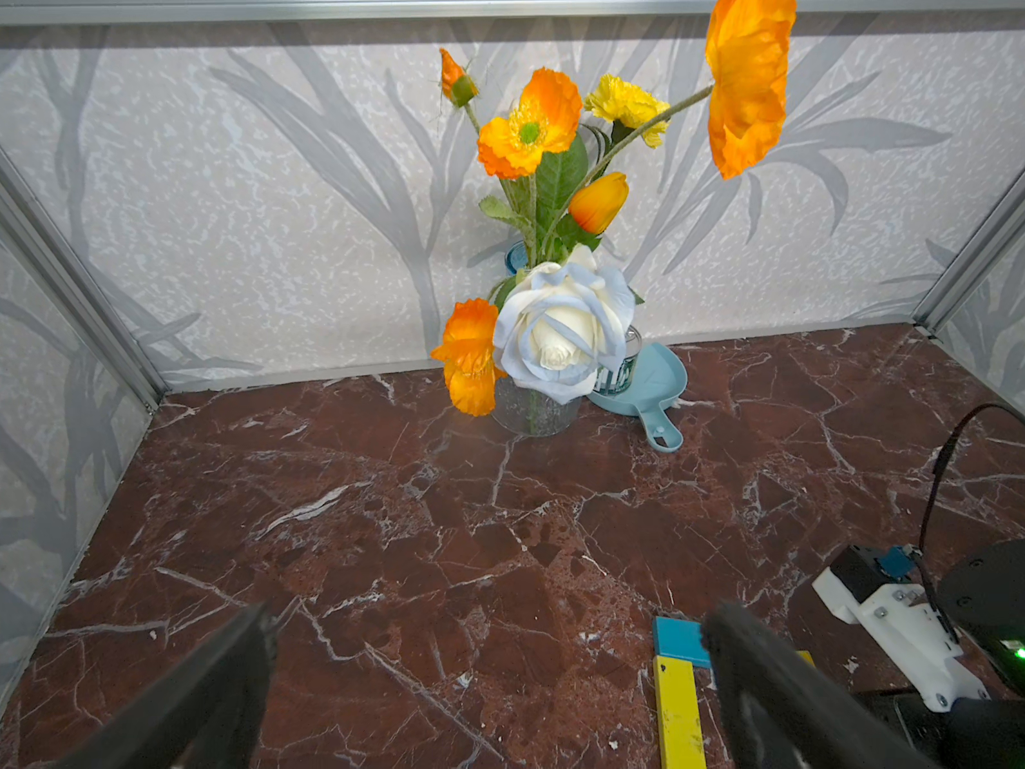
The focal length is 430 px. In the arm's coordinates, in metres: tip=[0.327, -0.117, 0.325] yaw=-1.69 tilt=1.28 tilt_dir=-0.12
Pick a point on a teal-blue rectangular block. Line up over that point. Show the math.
Teal-blue rectangular block: at (676, 633)
Going straight down, the gripper lands: below the picture
Error right in the picture ≈ 0.162 m
Error up in the picture ≈ 0.095 m
Picture right, in the arm's axes = (cos(yaw), sin(yaw)) = (cos(-1.69), sin(-1.69)) = (-0.119, -0.993)
Picture up, in the arm's axes = (-sin(yaw), cos(yaw)) = (0.993, -0.119)
Move = error right × picture right + error up × picture up = 0.162 × (-0.119, -0.993) + 0.095 × (0.993, -0.119) = (0.075, -0.172) m
Goal = tip + move = (0.327, -0.117) + (0.075, -0.172) = (0.402, -0.289) m
Length of the move = √(0.075² + (-0.172)²) = 0.188 m
Already lined up (within 0.02 m)? 0.188 ≥ 0.02, so no
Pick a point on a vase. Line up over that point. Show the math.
Vase: at (529, 412)
Going straight down, the gripper lands: below the picture
Error right in the picture ≈ 0.049 m
Error up in the picture ≈ 0.314 m
Picture right, in the arm's axes = (cos(yaw), sin(yaw)) = (cos(-1.69), sin(-1.69)) = (-0.119, -0.993)
Picture up, in the arm's axes = (-sin(yaw), cos(yaw)) = (0.993, -0.119)
Move = error right × picture right + error up × picture up = 0.049 × (-0.119, -0.993) + 0.314 × (0.993, -0.119) = (0.306, -0.086) m
Goal = tip + move = (0.327, -0.117) + (0.306, -0.086) = (0.633, -0.203) m
Length of the move = √(0.306² + (-0.086)²) = 0.318 m
Already lined up (within 0.02 m)? 0.318 ≥ 0.02, so no
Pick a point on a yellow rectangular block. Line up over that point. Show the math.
Yellow rectangular block: at (676, 679)
Going straight down, the gripper lands: below the picture
Error right in the picture ≈ 0.153 m
Error up in the picture ≈ 0.064 m
Picture right, in the arm's axes = (cos(yaw), sin(yaw)) = (cos(-1.69), sin(-1.69)) = (-0.119, -0.993)
Picture up, in the arm's axes = (-sin(yaw), cos(yaw)) = (0.993, -0.119)
Move = error right × picture right + error up × picture up = 0.153 × (-0.119, -0.993) + 0.064 × (0.993, -0.119) = (0.045, -0.160) m
Goal = tip + move = (0.327, -0.117) + (0.045, -0.160) = (0.372, -0.277) m
Length of the move = √(0.045² + (-0.160)²) = 0.166 m
Already lined up (within 0.02 m)? 0.166 ≥ 0.02, so no
